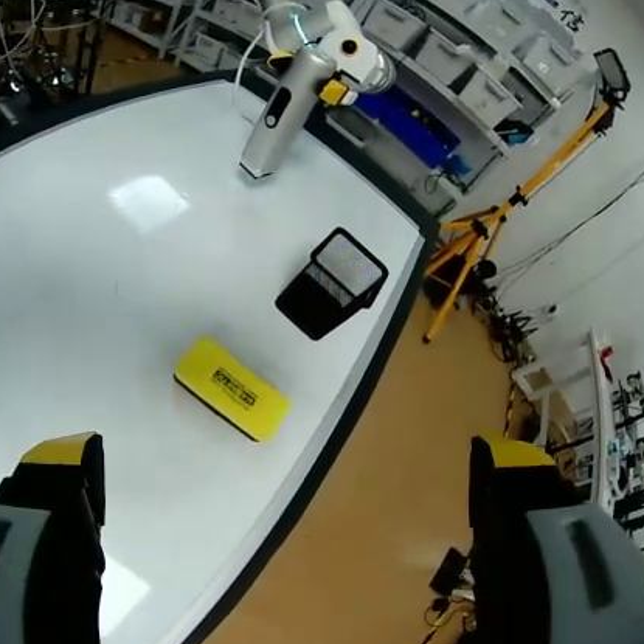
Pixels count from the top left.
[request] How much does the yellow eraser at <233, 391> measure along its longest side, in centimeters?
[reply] Around 10.8 cm
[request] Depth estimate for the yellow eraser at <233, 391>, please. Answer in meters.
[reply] Around 0.289 m
